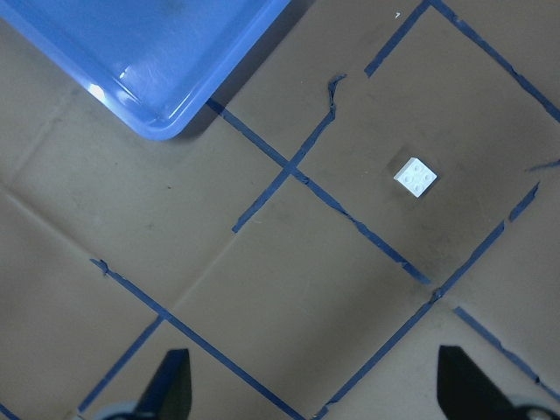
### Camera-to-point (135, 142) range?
0.471m

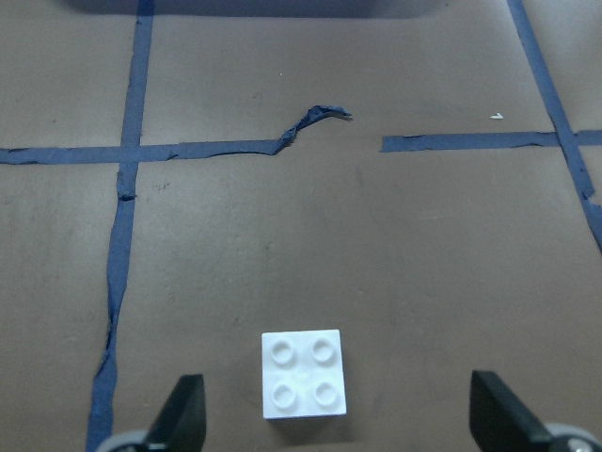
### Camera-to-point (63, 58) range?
0.255m

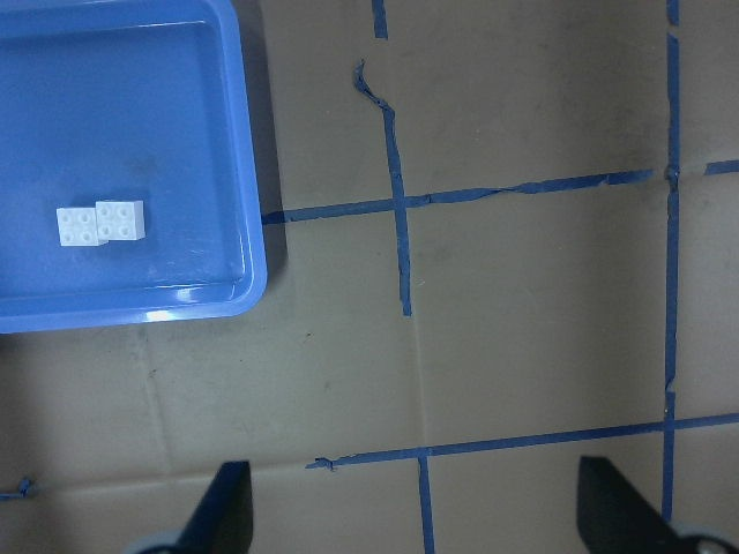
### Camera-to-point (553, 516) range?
0.532m

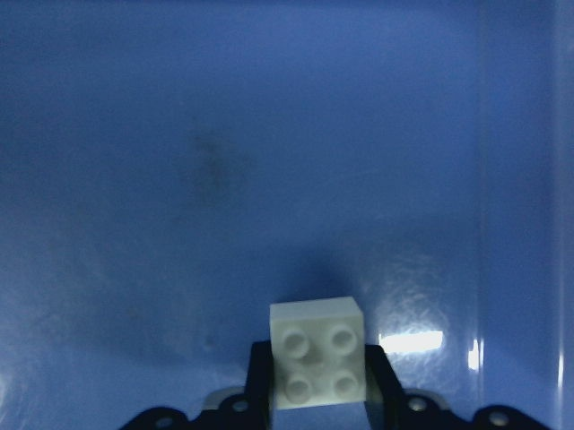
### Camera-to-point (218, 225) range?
0.153m

